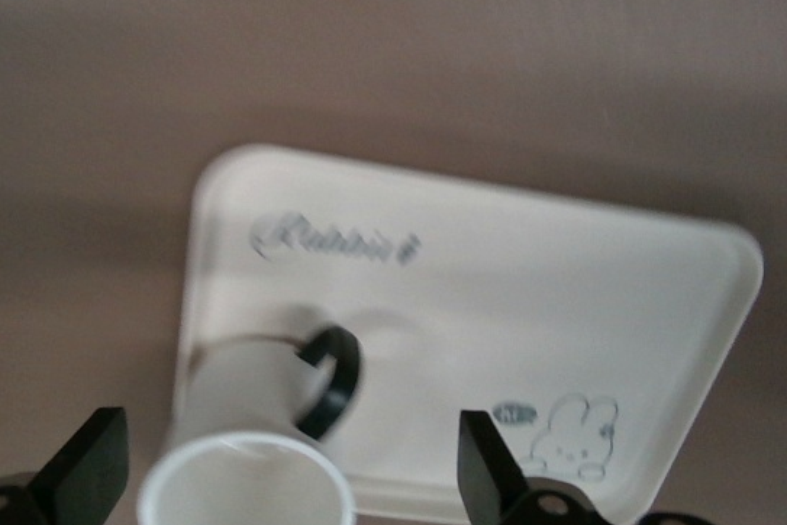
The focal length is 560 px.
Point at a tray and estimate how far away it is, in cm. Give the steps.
Pixel: (579, 319)
Opposite edges: (185, 307), (705, 396)
Size in pixels = √((705 − 185)² + (396 − 307)²) = 528 px
Actual size ≈ 30.8 cm
Distance = focal length × actual size ÷ size in pixels = 560 × 30.8 ÷ 528 = 32.7 cm
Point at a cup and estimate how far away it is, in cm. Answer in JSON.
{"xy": [244, 493], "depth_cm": 30.6}
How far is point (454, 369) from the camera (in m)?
0.32
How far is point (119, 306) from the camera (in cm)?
30.7
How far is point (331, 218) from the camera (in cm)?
28.9
